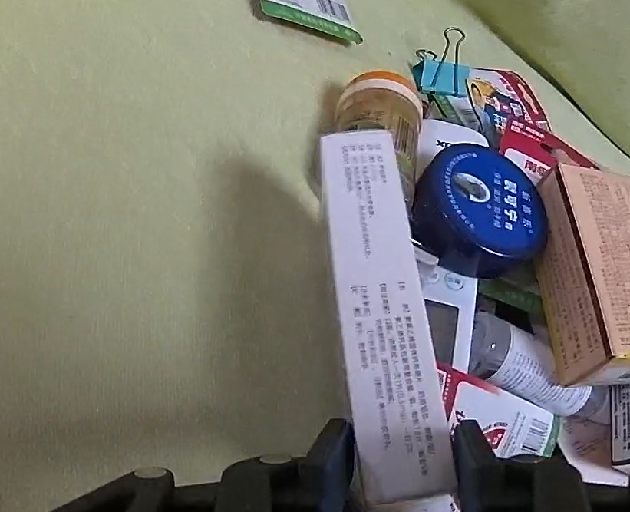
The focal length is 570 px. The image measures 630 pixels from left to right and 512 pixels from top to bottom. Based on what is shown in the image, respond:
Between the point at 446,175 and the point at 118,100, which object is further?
the point at 446,175

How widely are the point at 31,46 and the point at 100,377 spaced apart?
5.60 inches

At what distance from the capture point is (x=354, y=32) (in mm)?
350

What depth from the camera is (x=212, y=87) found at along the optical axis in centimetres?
26.5

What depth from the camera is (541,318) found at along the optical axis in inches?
10.63

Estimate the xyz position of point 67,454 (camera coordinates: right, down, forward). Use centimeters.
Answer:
(-8.0, 6.0, 16.2)

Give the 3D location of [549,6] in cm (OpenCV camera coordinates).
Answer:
(20.5, -23.4, 45.9)

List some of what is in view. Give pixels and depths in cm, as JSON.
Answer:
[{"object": "pale green sheet", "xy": [22, 145], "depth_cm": 19.5}, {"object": "orange-capped bottle", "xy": [379, 107], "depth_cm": 28.1}, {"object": "tan carton", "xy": [625, 272], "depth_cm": 23.4}, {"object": "teal binder clip", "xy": [440, 72], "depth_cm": 40.3}, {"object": "long white box", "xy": [379, 291], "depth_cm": 16.4}, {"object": "tube", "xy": [529, 368], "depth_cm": 25.0}]

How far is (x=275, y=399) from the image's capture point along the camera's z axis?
0.215 metres

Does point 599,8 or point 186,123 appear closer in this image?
point 186,123

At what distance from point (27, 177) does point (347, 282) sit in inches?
4.90

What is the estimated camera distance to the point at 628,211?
25.7cm

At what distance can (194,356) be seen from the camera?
0.668 ft

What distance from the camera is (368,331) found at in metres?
0.158

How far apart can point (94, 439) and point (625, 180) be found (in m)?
0.274

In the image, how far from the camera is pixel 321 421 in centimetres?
22.2

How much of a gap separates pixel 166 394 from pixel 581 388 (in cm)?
19.6
